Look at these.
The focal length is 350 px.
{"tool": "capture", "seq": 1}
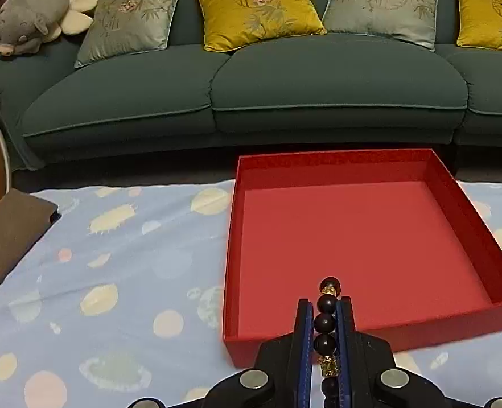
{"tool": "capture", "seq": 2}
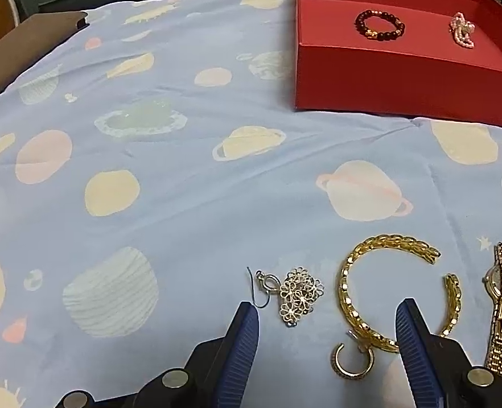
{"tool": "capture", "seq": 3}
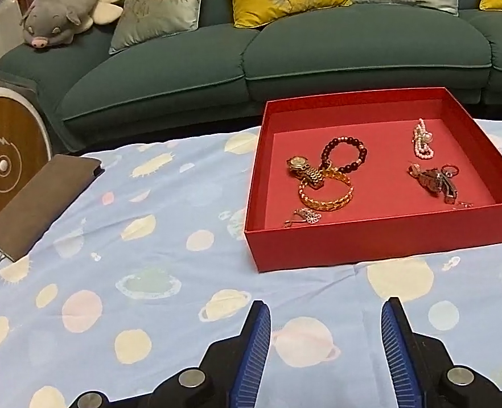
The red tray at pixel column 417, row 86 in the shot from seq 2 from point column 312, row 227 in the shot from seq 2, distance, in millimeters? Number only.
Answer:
120
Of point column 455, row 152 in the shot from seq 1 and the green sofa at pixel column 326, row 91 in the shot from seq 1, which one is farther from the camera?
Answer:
point column 455, row 152 in the shot from seq 1
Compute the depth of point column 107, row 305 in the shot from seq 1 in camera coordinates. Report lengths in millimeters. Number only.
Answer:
323
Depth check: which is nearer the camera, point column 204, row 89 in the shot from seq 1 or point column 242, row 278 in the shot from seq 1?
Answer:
point column 242, row 278 in the shot from seq 1
